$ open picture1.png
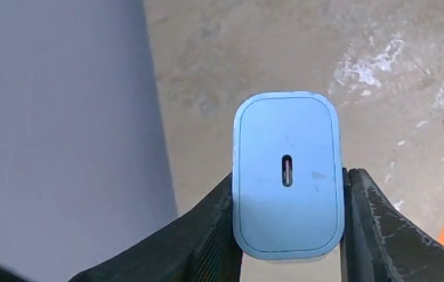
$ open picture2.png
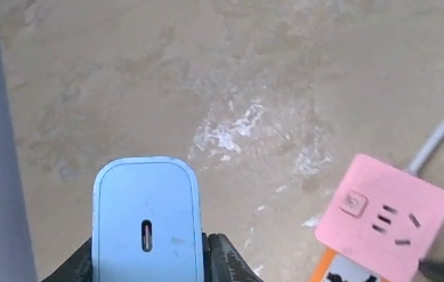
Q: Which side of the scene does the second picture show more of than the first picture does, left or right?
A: right
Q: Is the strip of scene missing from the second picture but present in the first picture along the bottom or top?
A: bottom
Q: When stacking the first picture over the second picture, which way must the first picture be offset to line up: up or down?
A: down
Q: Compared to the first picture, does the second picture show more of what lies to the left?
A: no
